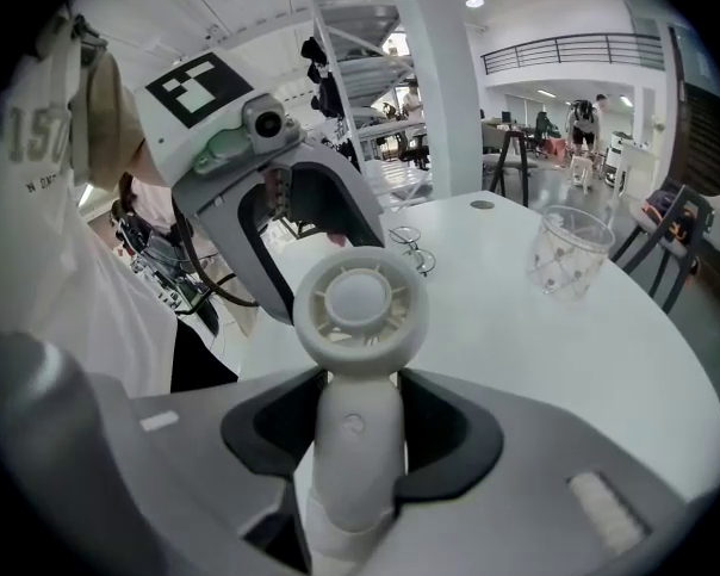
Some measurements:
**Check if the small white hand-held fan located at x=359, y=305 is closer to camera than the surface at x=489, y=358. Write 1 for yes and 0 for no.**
1

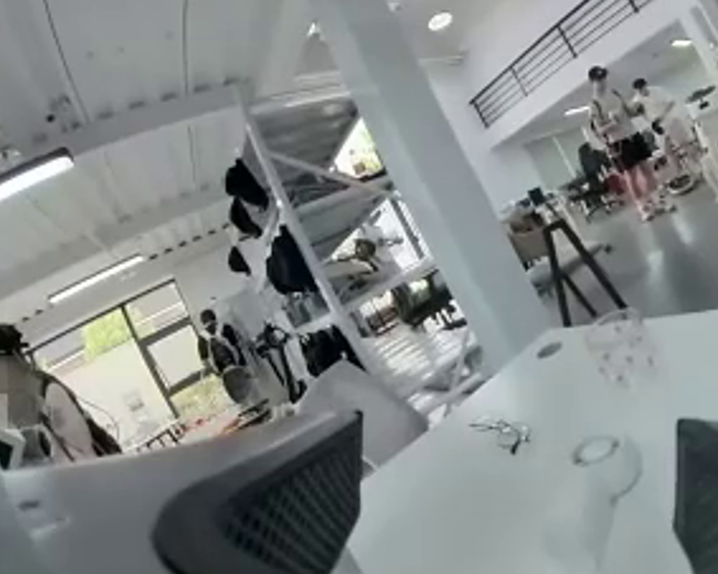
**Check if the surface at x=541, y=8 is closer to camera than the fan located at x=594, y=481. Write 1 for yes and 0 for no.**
0

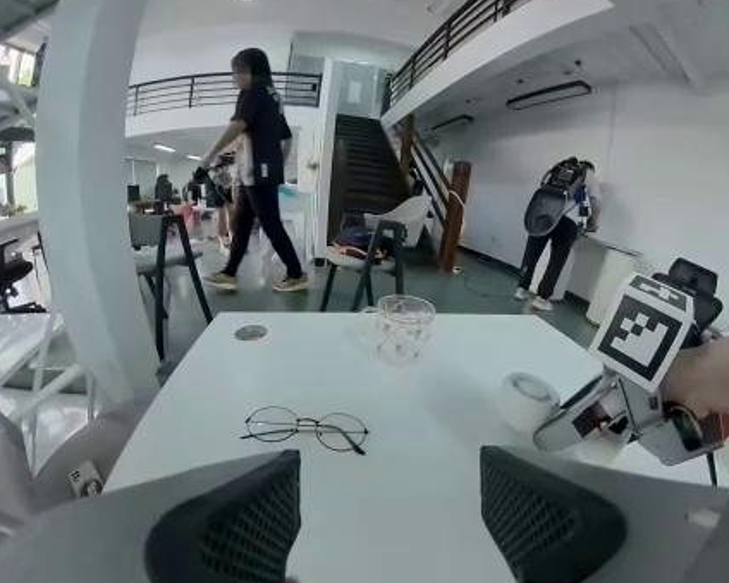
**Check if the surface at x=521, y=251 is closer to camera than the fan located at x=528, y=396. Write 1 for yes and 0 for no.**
0

